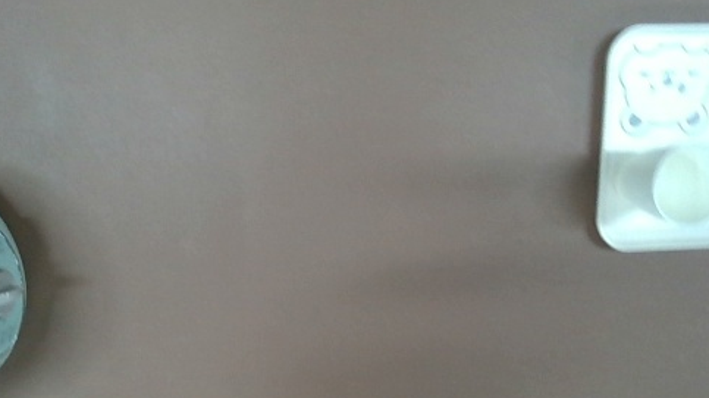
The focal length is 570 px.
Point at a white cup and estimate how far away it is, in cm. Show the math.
Location: (680, 184)
Opposite edges: (675, 147), (675, 222)
Apparent size = 222 - 147 = 75 px
Actual size ≈ 6.8 cm
Depth = focal length · actual size / apparent size = 570 · 6.8 / 75 = 51.7 cm
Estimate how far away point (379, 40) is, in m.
0.541
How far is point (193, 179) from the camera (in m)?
0.555
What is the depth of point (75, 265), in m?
0.564
